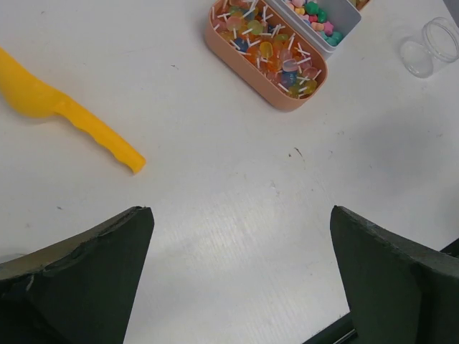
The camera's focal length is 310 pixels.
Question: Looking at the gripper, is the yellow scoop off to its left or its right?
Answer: Left.

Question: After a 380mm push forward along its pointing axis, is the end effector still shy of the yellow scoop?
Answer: No.

